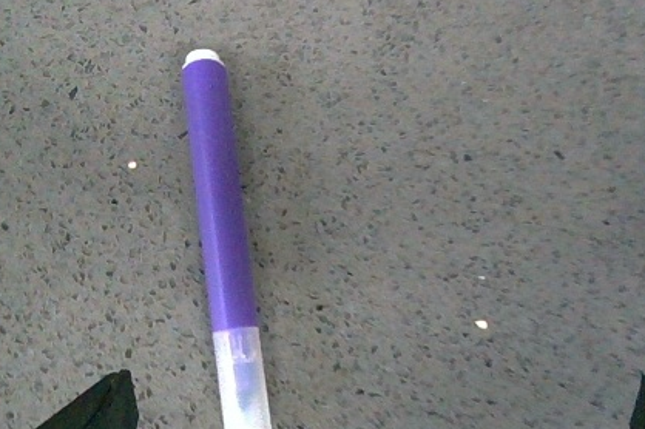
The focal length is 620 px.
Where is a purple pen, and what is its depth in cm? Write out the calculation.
Location: (204, 73)
Opposite edges: (203, 246), (245, 241)
Size in the image = √((245 - 203)² + (246 - 241)²) = 42 px
Real size ≈ 1.4 cm
Distance from the camera = focal length × real size / size in the image = 620 × 1.4 / 42 = 20.7 cm
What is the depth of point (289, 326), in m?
0.211
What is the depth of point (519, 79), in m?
0.247
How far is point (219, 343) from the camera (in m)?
0.198
